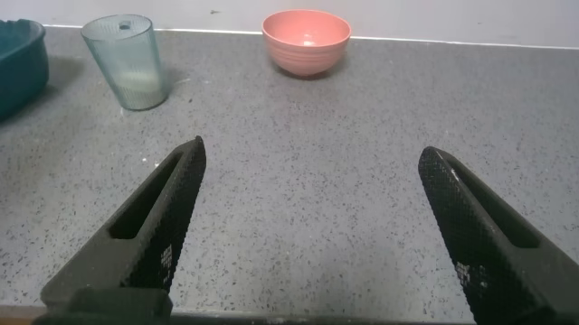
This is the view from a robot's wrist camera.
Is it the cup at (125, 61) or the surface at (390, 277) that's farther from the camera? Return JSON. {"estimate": "cup at (125, 61)"}
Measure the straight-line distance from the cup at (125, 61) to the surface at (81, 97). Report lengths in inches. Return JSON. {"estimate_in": 5.4}
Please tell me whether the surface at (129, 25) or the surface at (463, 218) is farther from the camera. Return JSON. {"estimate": "surface at (129, 25)"}
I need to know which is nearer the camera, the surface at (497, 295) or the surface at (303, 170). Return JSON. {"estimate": "surface at (497, 295)"}
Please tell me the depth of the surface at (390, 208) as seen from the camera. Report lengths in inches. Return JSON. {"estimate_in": 12.6}
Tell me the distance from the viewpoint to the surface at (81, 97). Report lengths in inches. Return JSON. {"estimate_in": 17.6}
